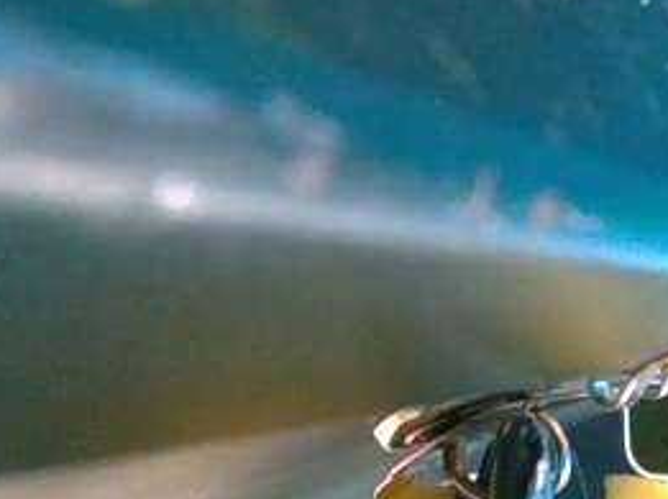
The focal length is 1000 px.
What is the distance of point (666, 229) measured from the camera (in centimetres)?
5.8

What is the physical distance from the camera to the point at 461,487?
0.079m

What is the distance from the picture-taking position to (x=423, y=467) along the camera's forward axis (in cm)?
8.5

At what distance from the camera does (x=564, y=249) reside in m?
0.051

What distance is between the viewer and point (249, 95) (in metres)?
0.036

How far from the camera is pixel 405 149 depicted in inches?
1.62

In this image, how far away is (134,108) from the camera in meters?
0.033

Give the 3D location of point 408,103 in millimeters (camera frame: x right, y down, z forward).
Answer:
(3, -6, 42)

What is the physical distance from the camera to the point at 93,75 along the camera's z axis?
0.032 meters

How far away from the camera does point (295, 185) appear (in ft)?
0.123
